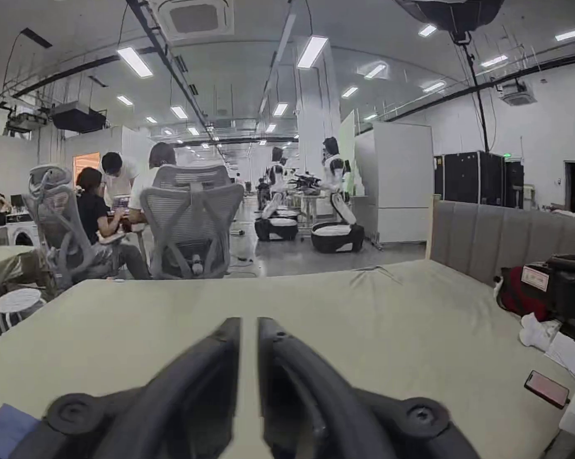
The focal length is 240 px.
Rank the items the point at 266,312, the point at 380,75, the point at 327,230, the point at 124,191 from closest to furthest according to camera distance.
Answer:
the point at 266,312 < the point at 124,191 < the point at 327,230 < the point at 380,75

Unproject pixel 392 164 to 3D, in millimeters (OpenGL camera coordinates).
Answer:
(1509, 889, -3072)

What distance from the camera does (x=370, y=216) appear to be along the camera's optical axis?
3.46m

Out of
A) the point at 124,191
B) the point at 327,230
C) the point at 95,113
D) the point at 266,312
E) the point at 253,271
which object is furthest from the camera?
the point at 95,113

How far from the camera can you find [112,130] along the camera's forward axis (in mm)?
4895

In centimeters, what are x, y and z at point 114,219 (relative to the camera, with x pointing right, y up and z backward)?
(-126.5, 6.4, -141.3)

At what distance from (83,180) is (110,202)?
759mm

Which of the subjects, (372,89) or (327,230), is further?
(372,89)

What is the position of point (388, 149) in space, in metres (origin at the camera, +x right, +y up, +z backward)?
(1.449, 1.089, -3.026)

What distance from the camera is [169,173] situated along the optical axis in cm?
93.2

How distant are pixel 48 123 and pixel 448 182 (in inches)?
390.28

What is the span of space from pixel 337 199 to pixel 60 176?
3.00 m

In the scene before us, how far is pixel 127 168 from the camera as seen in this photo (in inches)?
73.07

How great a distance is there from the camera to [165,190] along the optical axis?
92.5 centimetres

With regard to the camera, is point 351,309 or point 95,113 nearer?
point 351,309

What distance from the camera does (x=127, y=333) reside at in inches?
22.84

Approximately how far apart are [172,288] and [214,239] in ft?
1.21

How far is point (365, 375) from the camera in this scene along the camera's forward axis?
48.7 centimetres

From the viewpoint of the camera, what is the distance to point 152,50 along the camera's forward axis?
290.9 centimetres

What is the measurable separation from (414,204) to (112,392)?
3694 mm

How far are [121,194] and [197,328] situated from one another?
189.7 centimetres

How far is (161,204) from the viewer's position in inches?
37.86
